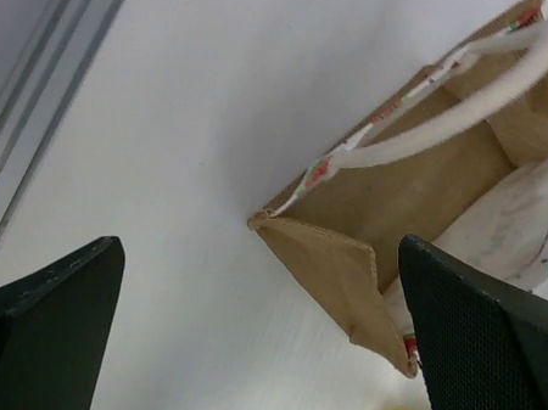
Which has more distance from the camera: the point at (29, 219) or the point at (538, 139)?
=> the point at (29, 219)
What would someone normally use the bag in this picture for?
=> It is normally used for carrying things such as shopping.
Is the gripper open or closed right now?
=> It is open.
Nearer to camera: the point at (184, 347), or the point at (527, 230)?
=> the point at (527, 230)
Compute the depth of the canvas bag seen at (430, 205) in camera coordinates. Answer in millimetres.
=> roughly 419 millimetres
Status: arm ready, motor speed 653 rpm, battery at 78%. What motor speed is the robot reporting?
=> The reported motor speed is 653 rpm.
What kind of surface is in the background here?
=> It is a plain, pale surface that looks white or light grey.
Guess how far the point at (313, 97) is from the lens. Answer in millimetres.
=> roughly 436 millimetres
